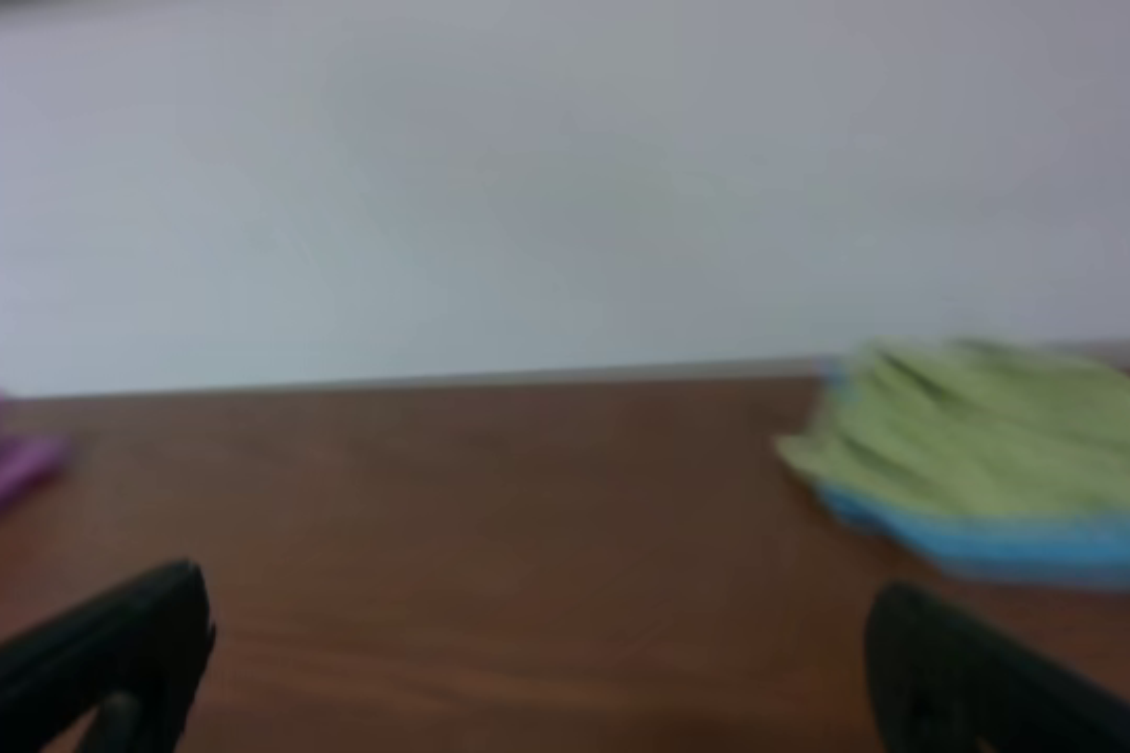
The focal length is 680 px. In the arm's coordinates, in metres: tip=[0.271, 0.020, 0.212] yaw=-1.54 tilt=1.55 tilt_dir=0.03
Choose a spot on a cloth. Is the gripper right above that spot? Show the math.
Cloth: pixel (992, 450)
Spot straight below the gripper: below the picture
Gap right in the picture ≈ 0.242 m
Gap up in the picture ≈ 0.272 m
Picture right, in the arm's axes = (cos(yaw), sin(yaw)) = (cos(-1.54), sin(-1.54)) = (0.031, -1.000)
Picture up, in the arm's axes = (-sin(yaw), cos(yaw)) = (1.000, 0.031)
Move = gap right × picture right + gap up × picture up = 0.242 × (0.031, -1.000) + 0.272 × (1.000, 0.031) = (0.280, -0.234) m
Goal = tip + move = (0.271, 0.020) + (0.280, -0.234) = (0.551, -0.214) m
Length of the move = √(0.280² + (-0.234)²) = 0.365 m
Lined up (within 0.02 m)? 0.365 ≥ 0.02, so no
